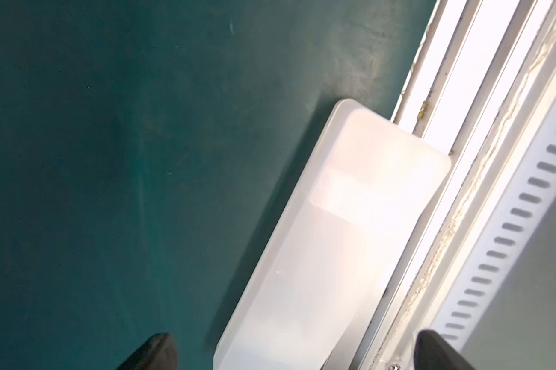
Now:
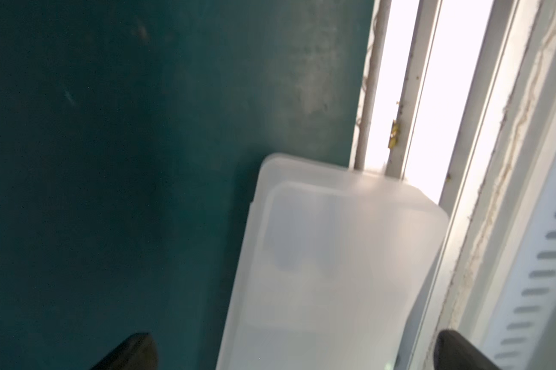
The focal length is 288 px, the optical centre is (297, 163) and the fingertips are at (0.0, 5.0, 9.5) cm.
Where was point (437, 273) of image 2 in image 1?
[430, 222]
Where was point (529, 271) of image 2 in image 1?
[488, 250]
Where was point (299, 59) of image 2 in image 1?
[377, 40]
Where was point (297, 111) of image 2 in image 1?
[367, 74]
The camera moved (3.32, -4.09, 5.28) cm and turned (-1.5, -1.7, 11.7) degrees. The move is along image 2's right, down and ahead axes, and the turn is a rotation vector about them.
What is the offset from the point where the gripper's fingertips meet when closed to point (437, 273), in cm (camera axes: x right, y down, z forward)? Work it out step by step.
In image 1: (430, 222)
Lens distortion: small
Corrected for the turn = (430, 222) rotated by (1.5, 1.7, -11.7) degrees = (449, 186)
Disparity in y = 186 − 273 = -87 px
Pixels from centre = 186 − 163 = 23 px
Depth = (focal length × move down − pixels from centre × move ahead) / disparity = (288 × (-4.09) − 23 × 5.28) / (-87) = (-1177.92 − 121.44) / (-87) = -1299.36 / (-87) = 14.9 cm
Right of the camera ≈ 7.3 cm
Down from the camera ≈ 5.3 cm
Offset = (right, down, depth) − fingertips = (7.3, 5.3, 14.9) − (0.0, 5.0, 9.5) = (7.3, 0.3, 5.4) cm
Is that point where the fingertips would close? no
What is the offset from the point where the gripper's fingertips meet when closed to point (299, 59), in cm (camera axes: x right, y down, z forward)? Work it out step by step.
In image 1: (377, 40)
Lens distortion: small
Corrected for the turn = (377, 40) rotated by (1.5, 1.7, -11.7) degrees = (359, 15)
Disparity in x = 359 − 299 = 60 px
Pixels from centre = 359 − 297 = 62 px
Depth = (focal length × move right − pixels from centre × move ahead) / disparity = (288 × 3.32 − 62 × 5.28) / 60 = (956.16 − 327.36) / 60 = 628.8 / 60 = 10.5 cm
Right of the camera ≈ 0.1 cm
Down from the camera ≈ -3.6 cm
Offset = (right, down, depth) − fingertips = (0.1, -3.6, 10.5) − (0.0, 5.0, 9.5) = (0.1, -8.6, 1.0) cm
Is that point where the fingertips would close? no
